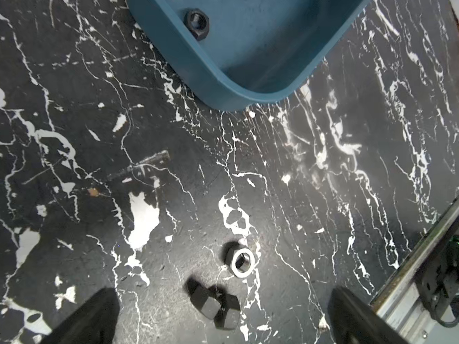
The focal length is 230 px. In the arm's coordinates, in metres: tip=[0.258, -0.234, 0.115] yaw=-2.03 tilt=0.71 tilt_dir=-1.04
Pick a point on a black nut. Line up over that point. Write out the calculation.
Black nut: at (197, 21)
Where the gripper would land: (171, 249)
Offset right in the picture ~ 0.016 m
Offset up in the picture ~ 0.187 m
Picture right, in the arm's axes = (cos(yaw), sin(yaw)) = (cos(-2.03), sin(-2.03)) = (-0.443, -0.896)
Picture up, in the arm's axes = (-sin(yaw), cos(yaw)) = (0.896, -0.443)
Move = offset right * picture right + offset up * picture up = 0.016 * (-0.443, -0.896) + 0.187 * (0.896, -0.443) = (0.160, -0.097) m
Target = tip + move = (0.258, -0.234) + (0.160, -0.097) = (0.418, -0.331) m
Length of the move = sqrt(0.160**2 + (-0.097)**2) = 0.187 m
Lined up already (within 0.02 m)? 0.187 >= 0.02, so no
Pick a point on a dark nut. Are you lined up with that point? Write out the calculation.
Dark nut: at (227, 321)
Where the gripper would land: (171, 249)
Offset right in the picture ~ 0.040 m
Offset up in the picture ~ -0.051 m
Picture right, in the arm's axes = (cos(yaw), sin(yaw)) = (cos(-2.03), sin(-2.03)) = (-0.443, -0.896)
Picture up, in the arm's axes = (-sin(yaw), cos(yaw)) = (0.896, -0.443)
Move = offset right * picture right + offset up * picture up = 0.040 * (-0.443, -0.896) + (-0.051) * (0.896, -0.443) = (-0.063, -0.013) m
Target = tip + move = (0.258, -0.234) + (-0.063, -0.013) = (0.195, -0.247) m
Length of the move = sqrt((-0.063)**2 + (-0.013)**2) = 0.064 m
Lined up (within 0.02 m)? 0.064 >= 0.02, so no
